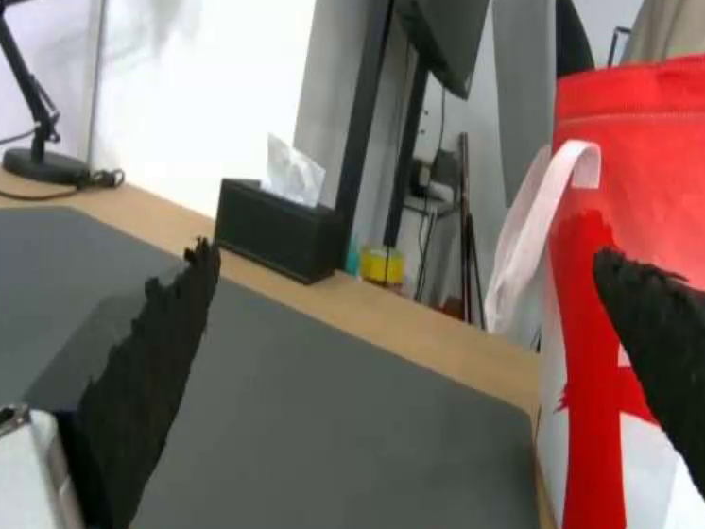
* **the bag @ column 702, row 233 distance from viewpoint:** 23.2cm.
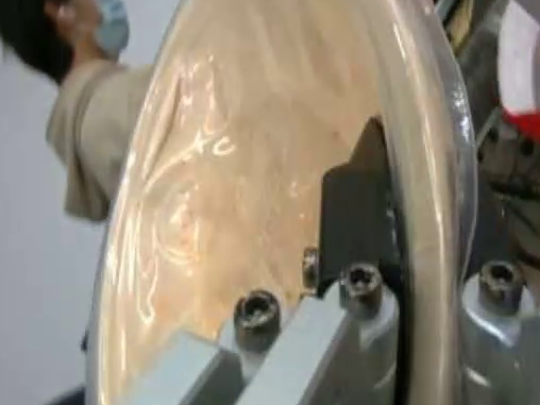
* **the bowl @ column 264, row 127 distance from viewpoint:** 20.4cm.
